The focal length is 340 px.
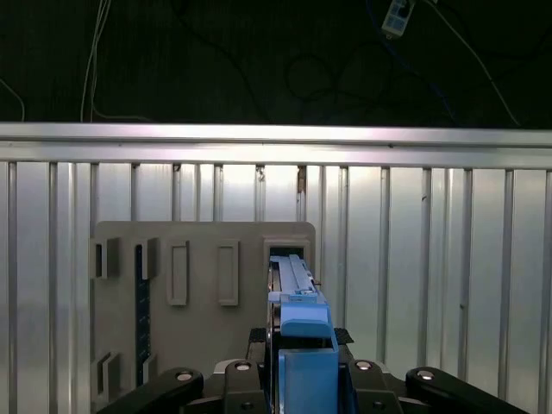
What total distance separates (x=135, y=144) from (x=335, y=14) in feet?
3.498

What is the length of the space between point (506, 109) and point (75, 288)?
4.425 ft

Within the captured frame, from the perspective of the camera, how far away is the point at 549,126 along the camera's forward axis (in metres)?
1.151

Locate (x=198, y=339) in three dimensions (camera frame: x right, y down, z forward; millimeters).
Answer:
(-71, 119, 320)

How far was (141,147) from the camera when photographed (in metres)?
0.327

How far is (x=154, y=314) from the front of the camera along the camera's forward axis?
32.0 cm

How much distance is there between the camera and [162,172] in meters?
0.327

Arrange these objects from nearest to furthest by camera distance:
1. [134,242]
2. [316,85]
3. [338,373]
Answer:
[338,373] → [134,242] → [316,85]

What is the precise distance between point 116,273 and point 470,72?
127.5 centimetres

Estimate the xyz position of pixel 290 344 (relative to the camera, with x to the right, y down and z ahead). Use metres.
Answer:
(0.006, 0.049, 0.126)

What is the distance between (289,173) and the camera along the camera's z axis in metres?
0.327

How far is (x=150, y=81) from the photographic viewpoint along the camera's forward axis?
1154 millimetres

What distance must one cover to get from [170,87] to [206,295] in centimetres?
101.6

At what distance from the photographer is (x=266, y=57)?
3.760ft

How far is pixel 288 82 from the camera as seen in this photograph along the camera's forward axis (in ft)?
3.765

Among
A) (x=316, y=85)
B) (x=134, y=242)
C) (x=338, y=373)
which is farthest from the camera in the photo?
(x=316, y=85)

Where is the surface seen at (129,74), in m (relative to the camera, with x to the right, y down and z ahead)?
(-0.493, -0.468, 1.155)

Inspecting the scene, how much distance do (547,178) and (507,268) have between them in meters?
0.095

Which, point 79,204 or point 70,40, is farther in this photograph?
point 70,40

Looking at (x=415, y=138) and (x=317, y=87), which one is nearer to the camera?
(x=415, y=138)

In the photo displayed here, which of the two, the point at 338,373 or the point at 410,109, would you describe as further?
the point at 410,109

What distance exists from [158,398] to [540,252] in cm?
37.4

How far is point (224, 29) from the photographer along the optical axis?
3.763ft
